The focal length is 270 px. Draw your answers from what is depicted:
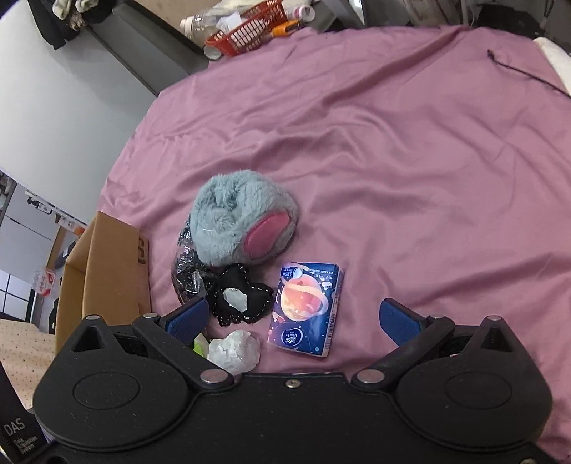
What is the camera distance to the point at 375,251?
20.1cm

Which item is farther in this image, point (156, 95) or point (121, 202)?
point (156, 95)

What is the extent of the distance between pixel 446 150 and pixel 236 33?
0.53 m

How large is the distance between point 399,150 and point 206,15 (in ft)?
2.41

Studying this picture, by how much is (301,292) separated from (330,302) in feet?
0.08

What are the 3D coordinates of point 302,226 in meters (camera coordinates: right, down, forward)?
(0.008, -0.008, 0.236)

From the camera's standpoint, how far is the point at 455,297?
0.16 meters

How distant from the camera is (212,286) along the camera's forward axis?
22.4 cm

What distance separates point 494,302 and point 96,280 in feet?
1.22

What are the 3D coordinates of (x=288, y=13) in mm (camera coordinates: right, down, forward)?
(-11, -533, 473)

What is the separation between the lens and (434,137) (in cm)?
21.2

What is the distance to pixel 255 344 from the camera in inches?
8.18

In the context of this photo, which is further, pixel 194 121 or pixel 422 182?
pixel 194 121

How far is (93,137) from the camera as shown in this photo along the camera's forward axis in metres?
1.11

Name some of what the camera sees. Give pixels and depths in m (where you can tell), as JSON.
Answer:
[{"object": "crumpled white tissue", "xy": [233, 350], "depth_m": 0.188}, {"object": "black cable", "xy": [523, 71]}, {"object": "blue tissue pack", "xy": [307, 307], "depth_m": 0.188}, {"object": "black stitched pouch", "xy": [239, 300], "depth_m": 0.217}]

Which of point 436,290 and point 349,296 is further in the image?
point 349,296

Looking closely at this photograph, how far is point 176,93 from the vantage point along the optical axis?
1.756 ft

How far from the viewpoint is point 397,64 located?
258 mm
